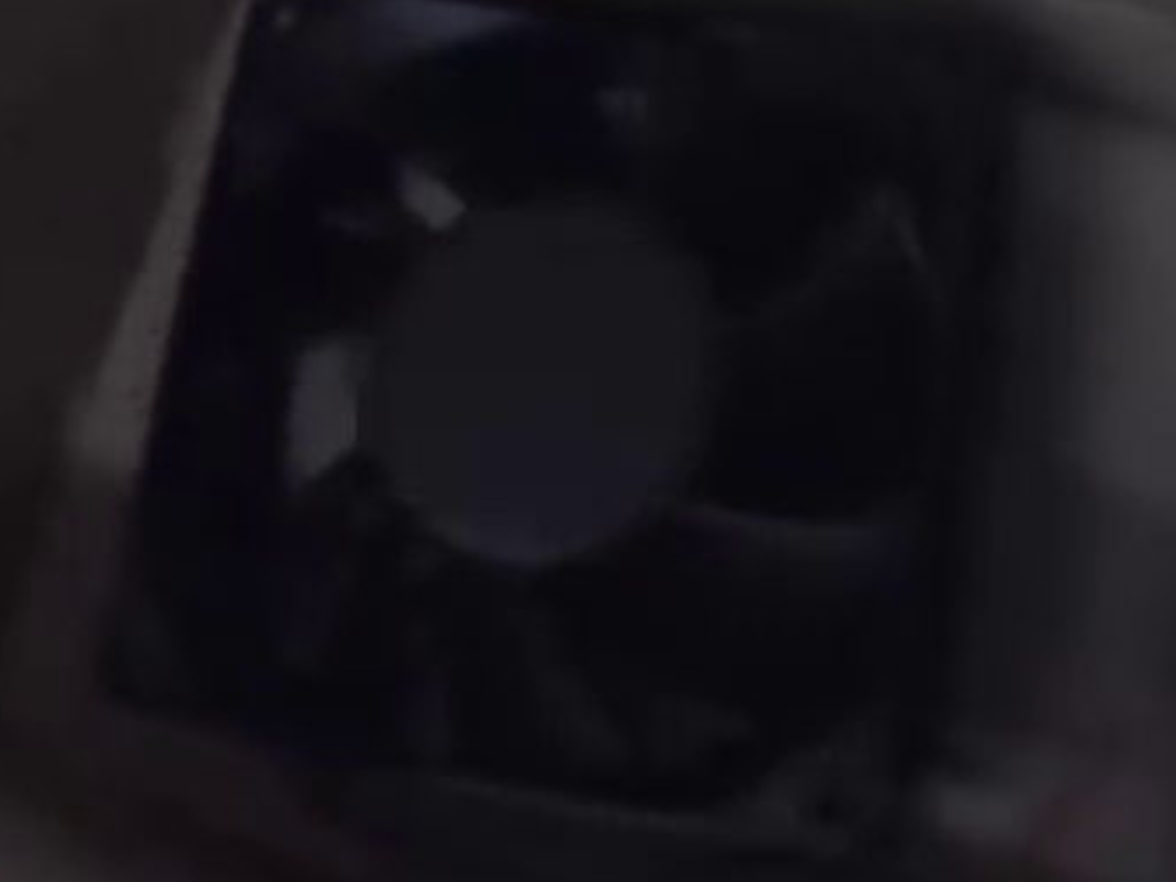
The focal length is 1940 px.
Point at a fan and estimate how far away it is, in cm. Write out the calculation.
Pixel: (572, 393)
Opposite edges: (173, 352), (959, 441)
Size in pixels = sqrt((959 - 173)^2 + (441 - 352)^2) = 791 px
True size ≈ 9.6 cm
Depth = focal length * true size / size in pixels = 1940 * 9.6 / 791 = 23.5 cm
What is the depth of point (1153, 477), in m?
0.225
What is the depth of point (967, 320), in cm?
22.1
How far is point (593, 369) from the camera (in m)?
0.215
